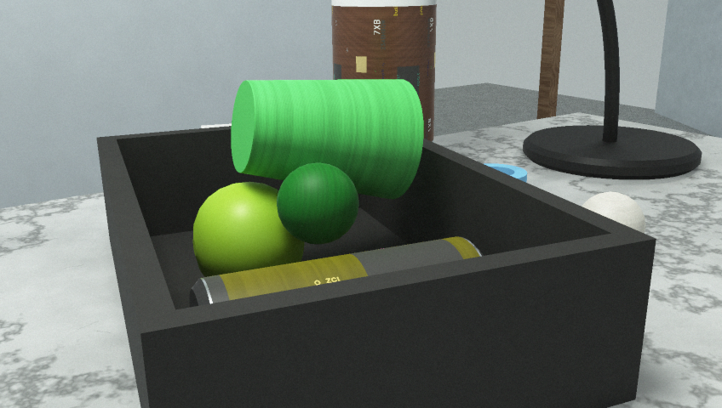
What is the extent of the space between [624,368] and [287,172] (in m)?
0.192

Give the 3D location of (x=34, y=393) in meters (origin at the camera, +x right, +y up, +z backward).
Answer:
(-0.146, -0.085, -0.313)

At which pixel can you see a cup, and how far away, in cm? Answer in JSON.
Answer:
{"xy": [330, 130], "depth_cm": 36.9}

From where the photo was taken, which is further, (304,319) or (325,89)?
(325,89)

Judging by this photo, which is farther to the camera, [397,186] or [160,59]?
[160,59]

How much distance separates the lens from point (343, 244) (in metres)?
0.477

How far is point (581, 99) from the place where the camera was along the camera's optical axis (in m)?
5.766

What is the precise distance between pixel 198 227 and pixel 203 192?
0.130m

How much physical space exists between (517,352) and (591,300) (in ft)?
0.122

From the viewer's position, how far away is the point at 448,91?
6.267 m

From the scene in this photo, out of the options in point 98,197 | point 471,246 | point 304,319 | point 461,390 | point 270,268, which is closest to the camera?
point 304,319

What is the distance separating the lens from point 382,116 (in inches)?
14.92

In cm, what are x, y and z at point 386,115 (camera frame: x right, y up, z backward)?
(1.4, 4.8, -38.0)

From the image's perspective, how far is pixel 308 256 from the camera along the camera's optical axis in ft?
1.500

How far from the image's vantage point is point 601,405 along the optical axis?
0.973ft

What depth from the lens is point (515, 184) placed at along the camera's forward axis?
357 millimetres

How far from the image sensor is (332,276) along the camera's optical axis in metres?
0.300

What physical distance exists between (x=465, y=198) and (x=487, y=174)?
0.086 feet
